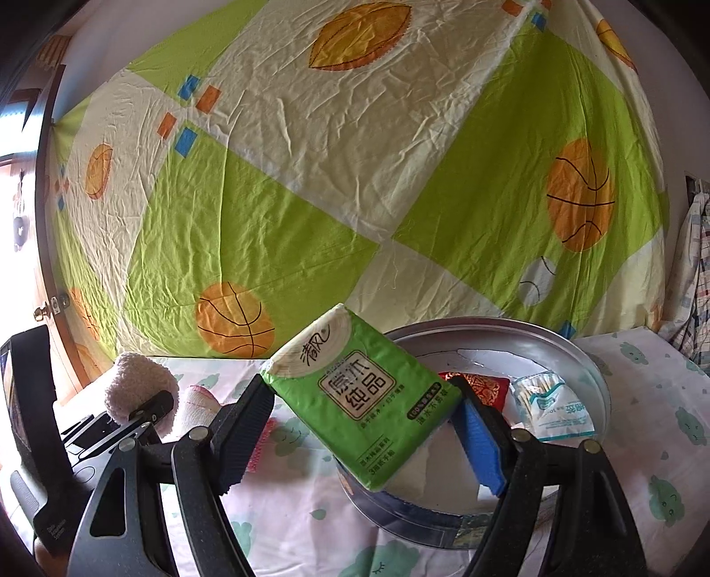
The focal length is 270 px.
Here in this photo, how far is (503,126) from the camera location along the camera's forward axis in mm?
252

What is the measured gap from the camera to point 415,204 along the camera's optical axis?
0.990 feet

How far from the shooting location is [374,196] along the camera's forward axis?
0.300 meters

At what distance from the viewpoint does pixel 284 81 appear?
0.821 ft

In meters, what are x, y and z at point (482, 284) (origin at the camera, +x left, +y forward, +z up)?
(-0.170, 0.346, 0.029)

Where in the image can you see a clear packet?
(551, 407)

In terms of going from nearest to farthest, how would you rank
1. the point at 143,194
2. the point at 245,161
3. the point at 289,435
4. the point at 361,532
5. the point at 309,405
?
the point at 309,405 → the point at 361,532 → the point at 289,435 → the point at 245,161 → the point at 143,194

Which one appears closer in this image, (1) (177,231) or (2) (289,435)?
(2) (289,435)

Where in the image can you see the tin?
(589, 381)

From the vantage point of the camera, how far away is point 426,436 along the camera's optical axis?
3.31 inches

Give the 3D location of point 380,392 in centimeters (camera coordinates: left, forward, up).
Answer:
(-0.8, 9.3, -3.1)

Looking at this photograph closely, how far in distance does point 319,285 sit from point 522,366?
0.934 ft

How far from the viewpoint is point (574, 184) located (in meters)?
0.254

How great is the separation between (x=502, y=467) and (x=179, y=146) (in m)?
0.480

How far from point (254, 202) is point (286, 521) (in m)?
0.351

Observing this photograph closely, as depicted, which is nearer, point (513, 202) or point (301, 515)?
point (301, 515)

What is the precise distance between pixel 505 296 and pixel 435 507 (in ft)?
0.936

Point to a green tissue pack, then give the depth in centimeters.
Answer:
(360,396), 9.3 centimeters

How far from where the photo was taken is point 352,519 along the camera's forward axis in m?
0.166

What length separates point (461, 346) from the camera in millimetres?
349
